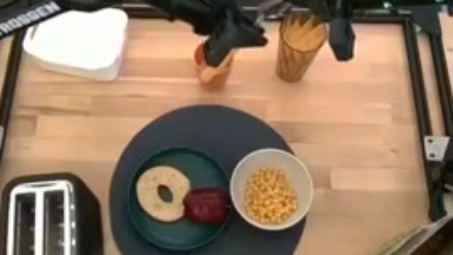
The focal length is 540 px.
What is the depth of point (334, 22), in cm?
63.2
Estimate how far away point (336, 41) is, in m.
0.625
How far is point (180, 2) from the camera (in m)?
0.683
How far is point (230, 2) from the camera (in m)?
0.742
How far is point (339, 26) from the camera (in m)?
0.627
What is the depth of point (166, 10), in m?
0.695
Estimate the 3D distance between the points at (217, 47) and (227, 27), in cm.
2.7
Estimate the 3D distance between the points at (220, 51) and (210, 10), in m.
0.070
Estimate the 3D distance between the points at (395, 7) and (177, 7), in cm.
27.0
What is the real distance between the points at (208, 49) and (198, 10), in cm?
6.4
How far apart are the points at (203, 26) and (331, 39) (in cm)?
17.3
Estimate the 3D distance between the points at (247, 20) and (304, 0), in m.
0.092
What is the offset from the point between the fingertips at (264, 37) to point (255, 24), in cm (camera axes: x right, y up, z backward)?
-1.2, 1.9, 0.1
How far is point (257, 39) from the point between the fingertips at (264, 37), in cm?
2.7
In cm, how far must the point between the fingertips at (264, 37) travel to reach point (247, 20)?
3.4
